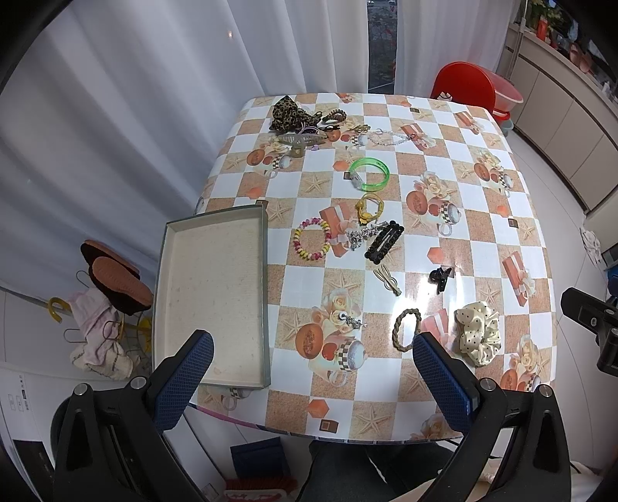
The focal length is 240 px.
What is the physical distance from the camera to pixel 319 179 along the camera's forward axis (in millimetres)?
440

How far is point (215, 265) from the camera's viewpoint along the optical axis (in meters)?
0.40

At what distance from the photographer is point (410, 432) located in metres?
0.27

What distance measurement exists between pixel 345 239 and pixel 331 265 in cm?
5.2

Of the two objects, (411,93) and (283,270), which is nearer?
(283,270)

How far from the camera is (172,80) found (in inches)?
12.85

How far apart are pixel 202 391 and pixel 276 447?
2.138 feet

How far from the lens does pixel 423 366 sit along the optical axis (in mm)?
97

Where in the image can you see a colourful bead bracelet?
[312,243]

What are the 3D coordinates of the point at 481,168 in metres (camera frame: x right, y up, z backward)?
(0.379, 0.214, -0.403)

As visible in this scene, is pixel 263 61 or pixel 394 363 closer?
pixel 394 363

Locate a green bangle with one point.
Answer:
[369,175]

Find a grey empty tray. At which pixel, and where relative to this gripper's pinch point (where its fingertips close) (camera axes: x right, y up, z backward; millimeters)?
(211,294), offset (-171, -17, -250)

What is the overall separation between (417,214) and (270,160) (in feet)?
1.04

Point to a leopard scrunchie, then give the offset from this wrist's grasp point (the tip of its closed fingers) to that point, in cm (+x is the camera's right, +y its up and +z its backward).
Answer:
[288, 112], offset (-5.4, 38.8, -34.5)

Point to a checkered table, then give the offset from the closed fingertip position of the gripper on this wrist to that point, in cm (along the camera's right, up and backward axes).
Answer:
(483,216), offset (33.0, 12.5, -23.5)

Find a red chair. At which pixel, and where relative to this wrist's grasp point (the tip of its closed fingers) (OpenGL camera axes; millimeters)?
[464, 85], offset (711, 865, -570)

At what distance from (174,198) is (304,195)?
43.0cm

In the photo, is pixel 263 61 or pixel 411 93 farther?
pixel 411 93

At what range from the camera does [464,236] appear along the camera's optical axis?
360mm

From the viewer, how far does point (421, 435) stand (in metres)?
0.26

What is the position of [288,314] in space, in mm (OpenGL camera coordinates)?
(-35, -78, -360)

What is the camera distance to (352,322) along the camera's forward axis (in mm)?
341
